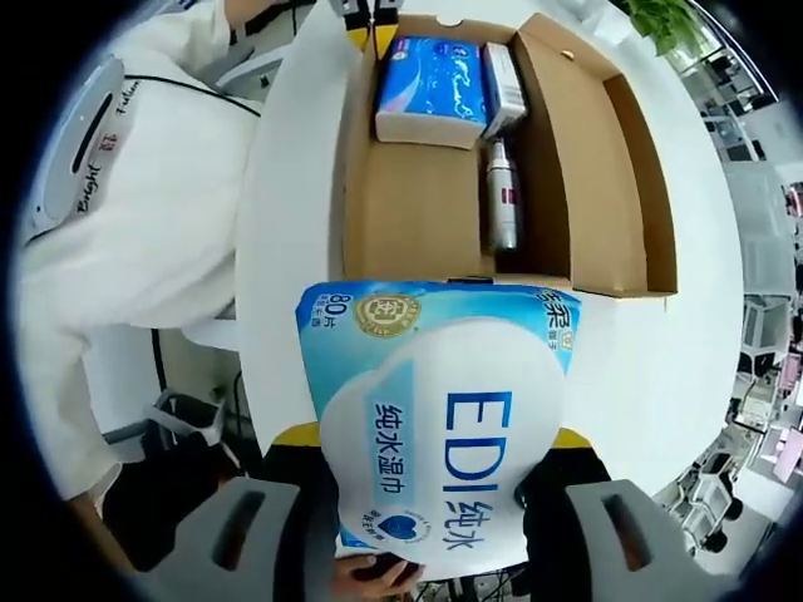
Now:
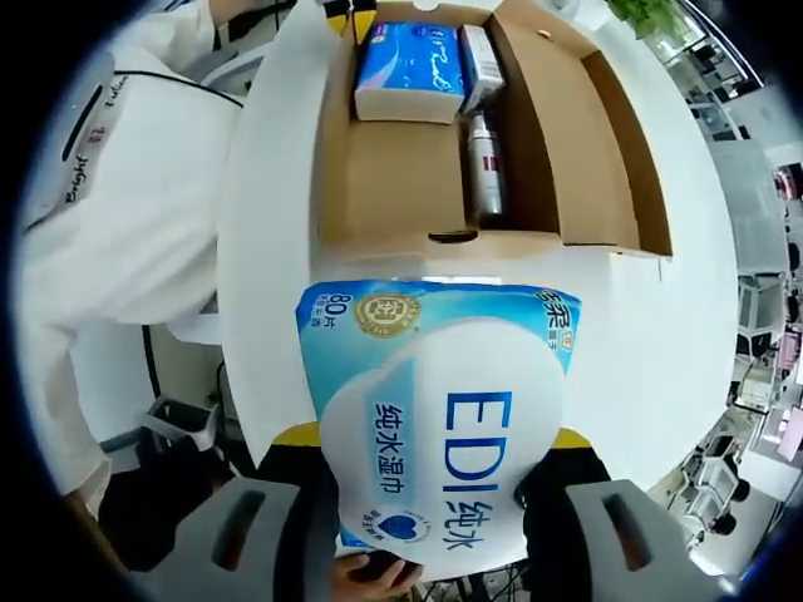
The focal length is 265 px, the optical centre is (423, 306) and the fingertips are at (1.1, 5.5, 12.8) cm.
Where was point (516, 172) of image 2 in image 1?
[533, 206]
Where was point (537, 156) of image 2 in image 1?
[554, 191]
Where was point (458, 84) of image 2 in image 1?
[480, 111]
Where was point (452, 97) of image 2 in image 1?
[474, 125]
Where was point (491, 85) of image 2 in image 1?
[513, 114]
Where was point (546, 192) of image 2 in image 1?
[561, 231]
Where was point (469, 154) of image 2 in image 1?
[488, 185]
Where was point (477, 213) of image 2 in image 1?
[492, 247]
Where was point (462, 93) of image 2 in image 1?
[484, 121]
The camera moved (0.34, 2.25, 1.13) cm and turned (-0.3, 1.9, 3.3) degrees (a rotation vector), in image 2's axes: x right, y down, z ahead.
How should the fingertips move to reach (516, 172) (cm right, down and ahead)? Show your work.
Same point in image 1: (533, 206)
Lens distortion: too large to triangulate
Estimated depth ≈ 19.4 cm
Right of the camera ≈ 7.8 cm
Down from the camera ≈ -11.3 cm
Offset = (right, down, depth) − fingertips = (7.8, -11.3, 19.4) − (1.1, 5.5, 12.8) = (6.7, -16.8, 6.6) cm
Is that point where the fingertips would close? no
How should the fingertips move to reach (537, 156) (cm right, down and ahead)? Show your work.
Same point in image 1: (554, 191)
Lens distortion: too large to triangulate
Estimated depth ≈ 16.1 cm
Right of the camera ≈ 8.5 cm
Down from the camera ≈ -11.2 cm
Offset = (right, down, depth) − fingertips = (8.5, -11.2, 16.1) − (1.1, 5.5, 12.8) = (7.4, -16.7, 3.3) cm
Is that point where the fingertips would close? no
